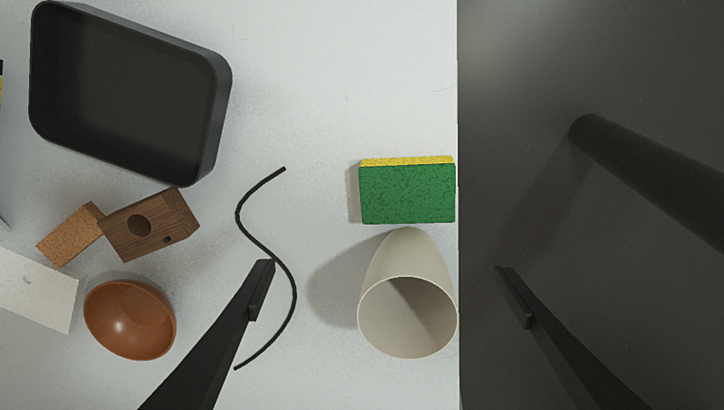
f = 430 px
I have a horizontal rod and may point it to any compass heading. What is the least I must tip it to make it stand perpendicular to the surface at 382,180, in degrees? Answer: About 90°
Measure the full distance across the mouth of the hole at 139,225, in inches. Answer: About 1.1 inches
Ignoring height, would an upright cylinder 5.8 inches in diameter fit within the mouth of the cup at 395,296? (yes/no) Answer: No
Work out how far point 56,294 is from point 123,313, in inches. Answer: About 3.4 inches
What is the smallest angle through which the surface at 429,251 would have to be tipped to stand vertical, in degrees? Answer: About 5°
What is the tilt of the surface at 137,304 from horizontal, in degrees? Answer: About 0°
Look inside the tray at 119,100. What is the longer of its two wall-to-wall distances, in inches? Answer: About 7.4 inches
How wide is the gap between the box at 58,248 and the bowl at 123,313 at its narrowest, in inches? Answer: About 1.9 inches
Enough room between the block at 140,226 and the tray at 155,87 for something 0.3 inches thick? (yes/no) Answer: Yes
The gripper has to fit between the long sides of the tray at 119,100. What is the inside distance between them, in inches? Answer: About 5.5 inches
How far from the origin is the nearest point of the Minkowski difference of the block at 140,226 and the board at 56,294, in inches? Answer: About 3.6 inches
